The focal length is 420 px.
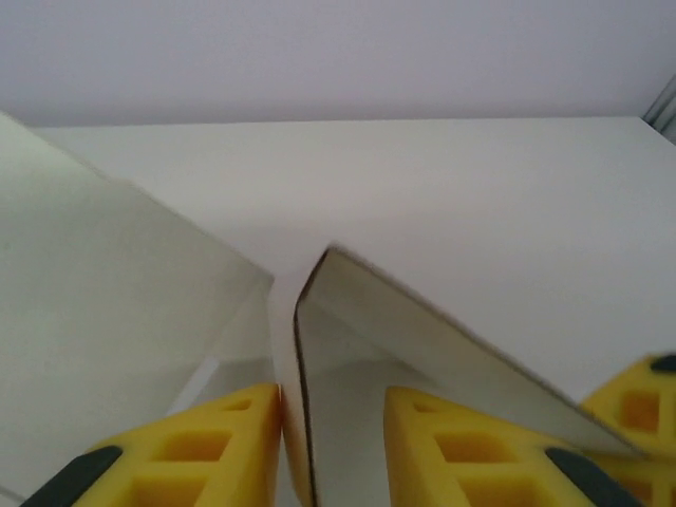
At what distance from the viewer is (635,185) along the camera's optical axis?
1.677 feet

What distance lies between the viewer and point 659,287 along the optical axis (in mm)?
401

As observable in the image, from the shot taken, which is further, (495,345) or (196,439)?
(495,345)

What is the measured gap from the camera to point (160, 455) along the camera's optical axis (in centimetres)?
6.3

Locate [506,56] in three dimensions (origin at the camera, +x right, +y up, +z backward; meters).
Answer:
(0.230, 0.263, -0.549)

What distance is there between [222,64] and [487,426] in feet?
1.68

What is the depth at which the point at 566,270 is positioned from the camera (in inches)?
15.82

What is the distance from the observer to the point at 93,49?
0.45 meters

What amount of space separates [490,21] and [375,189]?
0.883ft

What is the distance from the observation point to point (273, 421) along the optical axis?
0.261ft

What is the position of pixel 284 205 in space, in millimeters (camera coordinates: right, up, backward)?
(-49, 48, -412)

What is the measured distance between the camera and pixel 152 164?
427 millimetres

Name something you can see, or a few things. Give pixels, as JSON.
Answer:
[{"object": "upright card panel", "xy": [423, 338]}]

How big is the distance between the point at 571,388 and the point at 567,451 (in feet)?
1.00

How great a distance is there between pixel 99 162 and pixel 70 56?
133 mm

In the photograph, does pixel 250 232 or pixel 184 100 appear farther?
pixel 184 100

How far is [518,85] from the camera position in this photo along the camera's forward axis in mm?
590

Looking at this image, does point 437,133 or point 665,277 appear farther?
point 437,133
